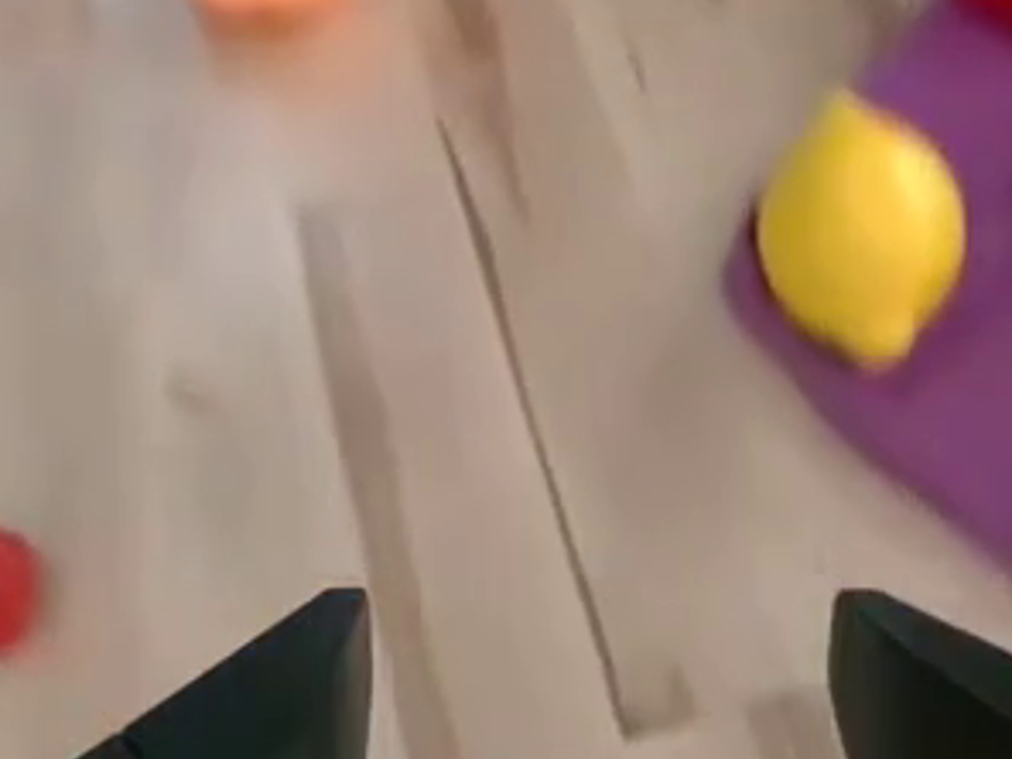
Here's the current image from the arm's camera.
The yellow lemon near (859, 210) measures 4.6 cm across.
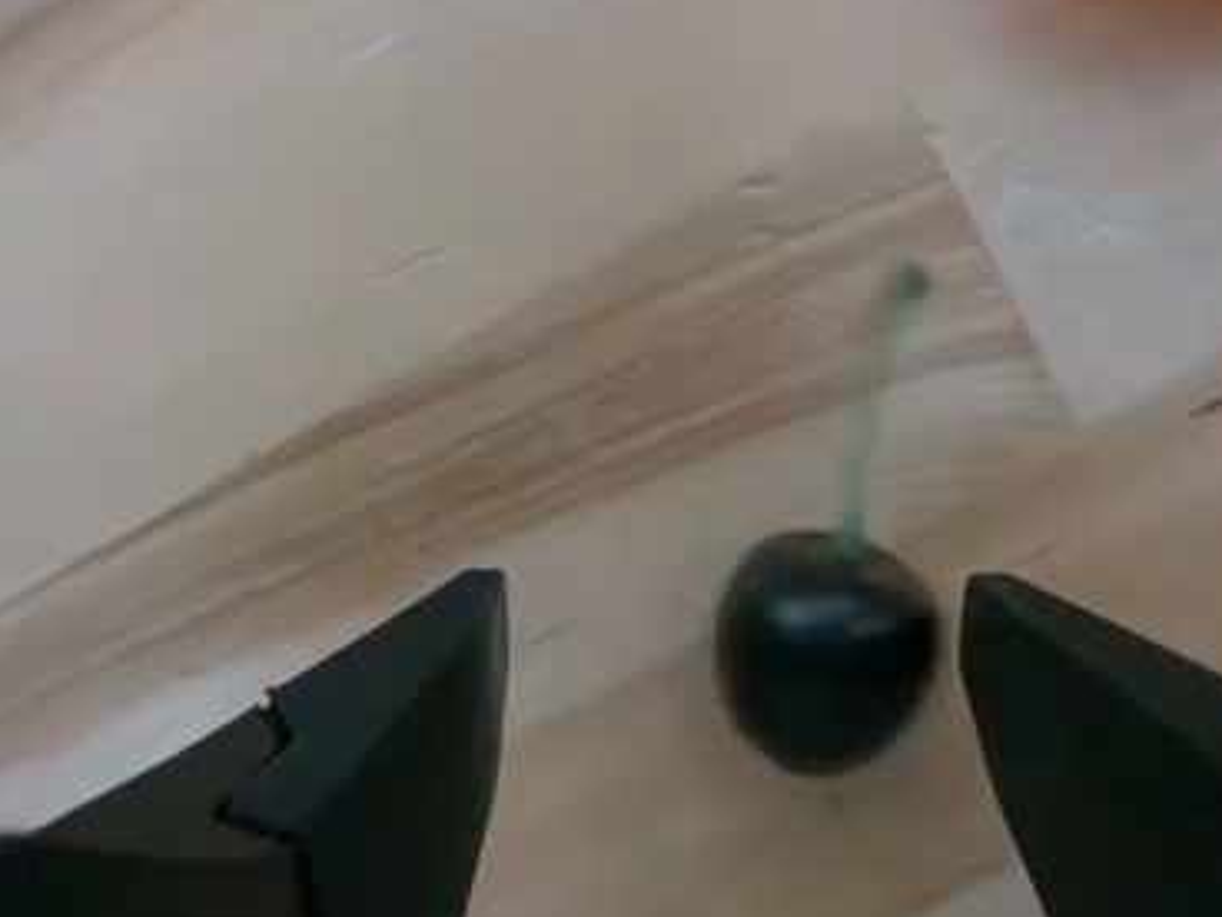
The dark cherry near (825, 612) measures 2.8 cm across.
